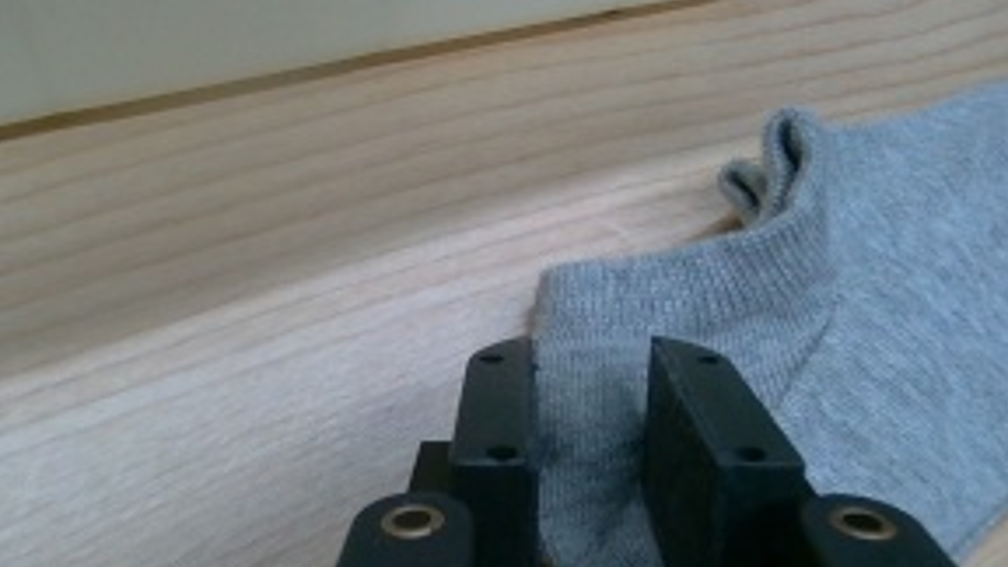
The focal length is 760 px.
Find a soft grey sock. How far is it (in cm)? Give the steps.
Pixel: (943, 299)
Edge pixels: (741, 162), (990, 526)
Size in the image = sqrt((990 - 741)**2 + (526 - 162)**2) = 441 px
True size ~ 8.0 cm
Distance from the camera = focal length * true size / size in the image = 760 * 8.0 / 441 = 13.8 cm
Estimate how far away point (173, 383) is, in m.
0.11
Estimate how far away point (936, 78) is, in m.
0.19
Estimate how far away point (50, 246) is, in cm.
11.7
